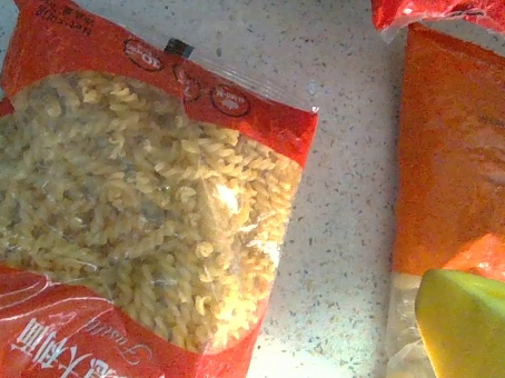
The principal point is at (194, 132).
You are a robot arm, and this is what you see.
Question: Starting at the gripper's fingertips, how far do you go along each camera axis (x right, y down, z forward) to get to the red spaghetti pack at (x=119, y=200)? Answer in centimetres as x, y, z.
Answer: (-3.4, -0.5, 9.6)

